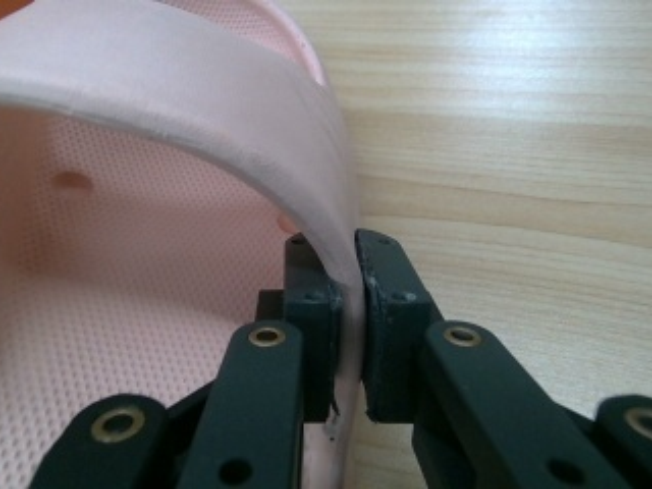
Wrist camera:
Which is farther away in this picture, the spot at x=555, y=168 or the spot at x=396, y=377?
The spot at x=555, y=168
Which is farther away in this picture, the spot at x=469, y=286 or the spot at x=467, y=53?
The spot at x=467, y=53
Which is farther away in this picture, the spot at x=347, y=333 or the spot at x=644, y=333?
The spot at x=644, y=333
